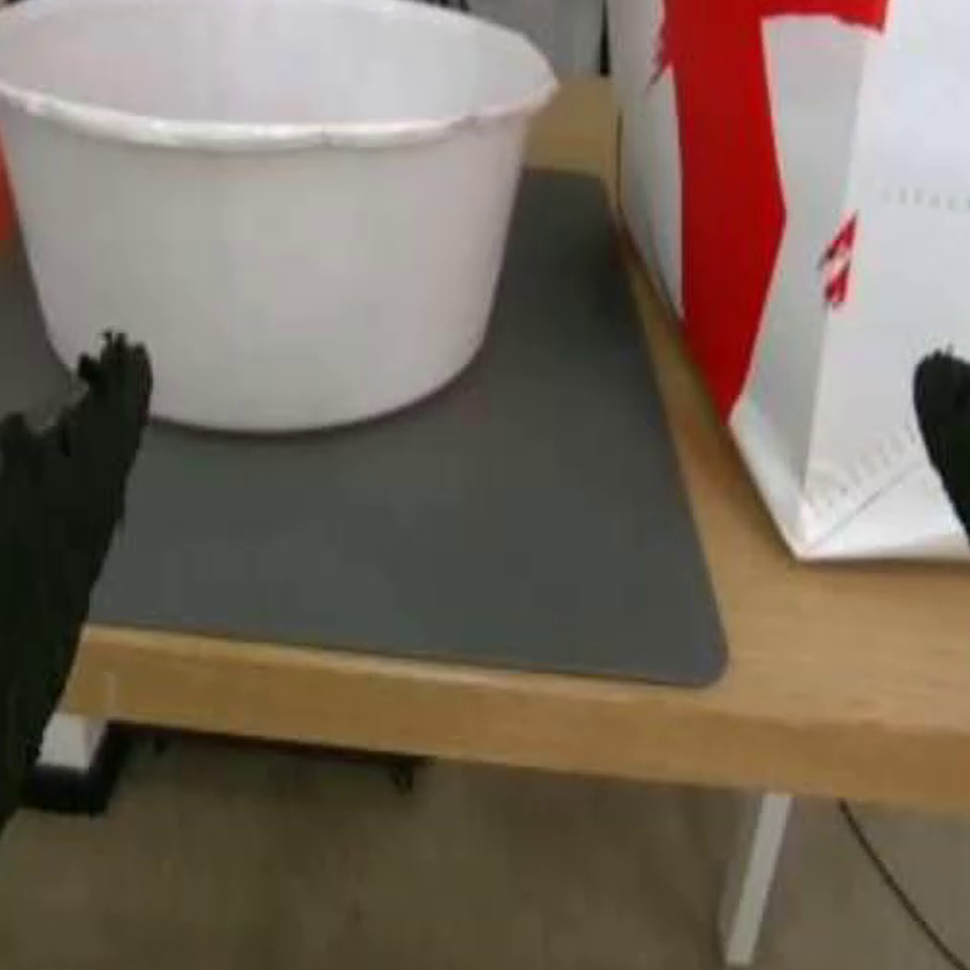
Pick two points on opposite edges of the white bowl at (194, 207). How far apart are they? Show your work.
True size: about 17.7 cm
Edge pixels: (18, 207), (510, 207)
Size in the image = 510 - 18 = 492 px
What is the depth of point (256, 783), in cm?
121.1
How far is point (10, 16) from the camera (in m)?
0.391
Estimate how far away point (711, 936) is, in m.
1.142
